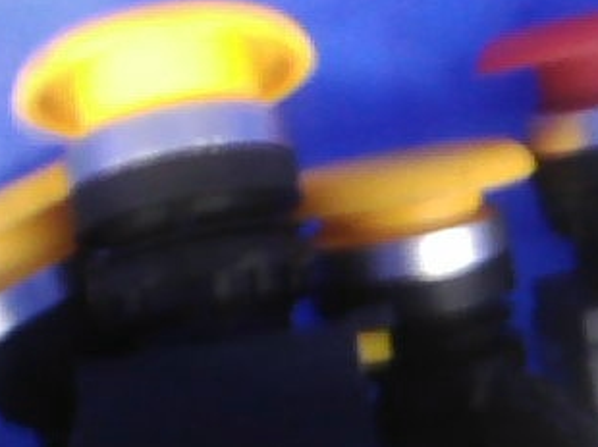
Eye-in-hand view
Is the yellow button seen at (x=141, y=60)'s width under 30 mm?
Yep.
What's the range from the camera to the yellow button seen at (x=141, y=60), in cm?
It's roughly 11.1 cm from the lens.
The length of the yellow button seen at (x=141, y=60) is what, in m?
Probably 0.036 m.
